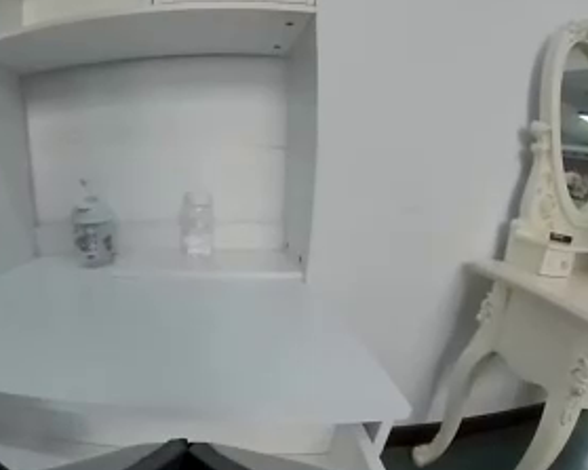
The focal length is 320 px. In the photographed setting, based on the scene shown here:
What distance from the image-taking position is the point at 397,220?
91.6 cm

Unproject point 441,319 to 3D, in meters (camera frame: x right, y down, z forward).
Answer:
(0.490, 0.256, 1.036)

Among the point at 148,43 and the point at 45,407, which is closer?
the point at 45,407

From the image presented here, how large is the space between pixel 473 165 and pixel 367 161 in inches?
13.41

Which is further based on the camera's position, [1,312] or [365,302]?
[365,302]

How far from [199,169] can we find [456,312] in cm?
91.1

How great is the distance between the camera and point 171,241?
30.20 inches

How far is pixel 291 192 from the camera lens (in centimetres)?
75.7

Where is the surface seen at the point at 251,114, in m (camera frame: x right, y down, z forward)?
(-0.092, -0.294, 0.772)

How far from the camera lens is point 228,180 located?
787mm

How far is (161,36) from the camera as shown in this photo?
1.904ft

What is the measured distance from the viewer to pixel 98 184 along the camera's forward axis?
2.305 feet

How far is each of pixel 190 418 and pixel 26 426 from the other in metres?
0.268

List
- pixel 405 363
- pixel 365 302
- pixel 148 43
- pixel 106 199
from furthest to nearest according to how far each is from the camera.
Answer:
pixel 405 363, pixel 365 302, pixel 106 199, pixel 148 43

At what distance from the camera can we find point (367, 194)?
0.881m

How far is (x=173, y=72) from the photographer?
2.320 ft

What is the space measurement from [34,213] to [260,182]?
1.997 feet

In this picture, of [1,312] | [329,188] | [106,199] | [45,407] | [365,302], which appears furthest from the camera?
[365,302]

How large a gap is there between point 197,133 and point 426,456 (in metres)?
1.345

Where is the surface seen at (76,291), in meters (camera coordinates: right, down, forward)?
(-0.390, 0.096, 0.479)

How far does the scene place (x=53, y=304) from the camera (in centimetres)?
41.7

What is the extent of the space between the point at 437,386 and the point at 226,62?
1.232 meters

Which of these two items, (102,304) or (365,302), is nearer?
(102,304)
